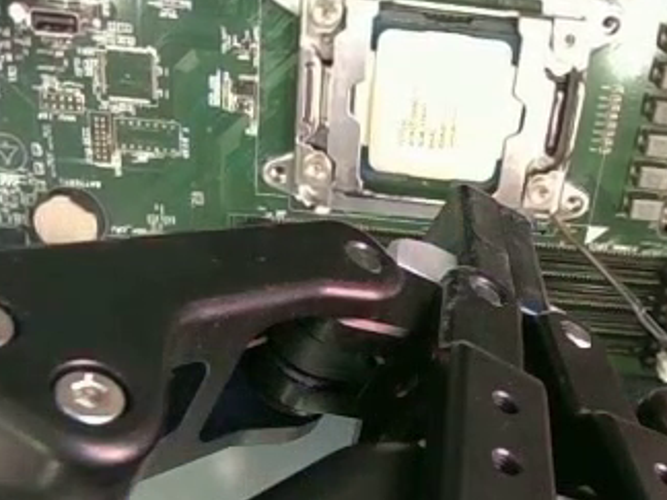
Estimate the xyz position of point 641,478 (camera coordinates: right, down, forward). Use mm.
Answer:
(34, 26, 87)

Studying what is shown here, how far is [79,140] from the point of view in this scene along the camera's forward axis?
266mm

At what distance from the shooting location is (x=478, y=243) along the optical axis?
143 mm

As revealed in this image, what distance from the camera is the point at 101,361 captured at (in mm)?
76

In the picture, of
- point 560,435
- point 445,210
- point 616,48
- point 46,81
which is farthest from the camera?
point 46,81

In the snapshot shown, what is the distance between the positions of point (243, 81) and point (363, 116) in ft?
0.124

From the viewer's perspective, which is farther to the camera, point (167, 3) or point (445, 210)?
point (167, 3)

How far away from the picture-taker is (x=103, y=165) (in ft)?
0.883

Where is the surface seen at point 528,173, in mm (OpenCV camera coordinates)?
(61, -24, 252)

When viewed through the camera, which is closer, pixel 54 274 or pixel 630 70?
pixel 54 274

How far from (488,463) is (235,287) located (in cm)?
3.5

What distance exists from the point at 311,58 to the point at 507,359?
0.513 feet

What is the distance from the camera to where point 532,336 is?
126 millimetres

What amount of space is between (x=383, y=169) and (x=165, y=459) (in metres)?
0.169

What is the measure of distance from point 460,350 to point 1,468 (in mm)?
53

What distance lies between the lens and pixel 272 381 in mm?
109

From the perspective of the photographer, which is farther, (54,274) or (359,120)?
(359,120)

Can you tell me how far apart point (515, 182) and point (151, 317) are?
7.26 inches

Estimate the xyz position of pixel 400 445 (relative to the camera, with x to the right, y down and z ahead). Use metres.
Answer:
(0.007, 0.022, 0.090)

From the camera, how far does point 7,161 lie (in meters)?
0.272

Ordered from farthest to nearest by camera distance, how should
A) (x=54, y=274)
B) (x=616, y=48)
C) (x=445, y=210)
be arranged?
(x=616, y=48), (x=445, y=210), (x=54, y=274)

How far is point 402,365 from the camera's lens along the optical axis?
0.115 metres

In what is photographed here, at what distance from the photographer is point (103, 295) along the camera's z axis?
0.276 feet
